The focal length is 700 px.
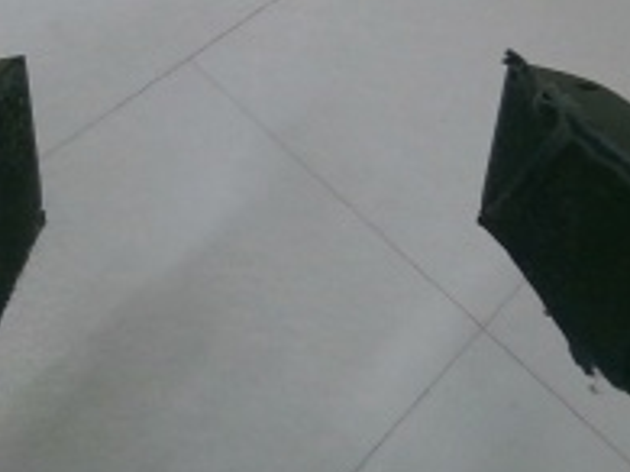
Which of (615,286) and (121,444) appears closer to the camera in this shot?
(615,286)

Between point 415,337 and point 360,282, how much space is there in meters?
0.016

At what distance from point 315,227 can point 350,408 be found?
0.040m

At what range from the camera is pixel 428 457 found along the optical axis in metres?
0.143

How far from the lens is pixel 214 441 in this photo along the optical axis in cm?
13.6

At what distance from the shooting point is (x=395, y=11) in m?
0.191

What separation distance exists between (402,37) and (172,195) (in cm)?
7.7

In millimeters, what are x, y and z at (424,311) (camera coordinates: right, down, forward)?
(23, 16, 156)

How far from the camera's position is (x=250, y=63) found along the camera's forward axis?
0.575ft

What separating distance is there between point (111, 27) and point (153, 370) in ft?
0.292

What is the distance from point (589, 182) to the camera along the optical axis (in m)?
0.091

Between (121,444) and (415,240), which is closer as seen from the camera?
(121,444)

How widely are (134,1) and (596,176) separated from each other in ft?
0.430

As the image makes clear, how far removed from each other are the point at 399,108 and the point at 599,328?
0.096 meters

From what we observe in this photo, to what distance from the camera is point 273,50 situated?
178 mm

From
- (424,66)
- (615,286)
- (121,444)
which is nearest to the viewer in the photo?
(615,286)

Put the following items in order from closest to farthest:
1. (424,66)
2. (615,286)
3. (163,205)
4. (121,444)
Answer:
(615,286) < (121,444) < (163,205) < (424,66)

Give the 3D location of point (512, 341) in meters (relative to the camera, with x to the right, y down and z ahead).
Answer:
(0.041, 0.022, 0.157)

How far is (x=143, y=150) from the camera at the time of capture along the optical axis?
0.522 feet

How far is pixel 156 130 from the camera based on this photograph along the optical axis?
0.162 m

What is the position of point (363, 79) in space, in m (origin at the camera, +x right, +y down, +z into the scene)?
(0.012, -0.040, 0.180)

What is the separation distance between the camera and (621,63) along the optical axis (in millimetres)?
197

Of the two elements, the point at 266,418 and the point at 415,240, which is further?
the point at 415,240
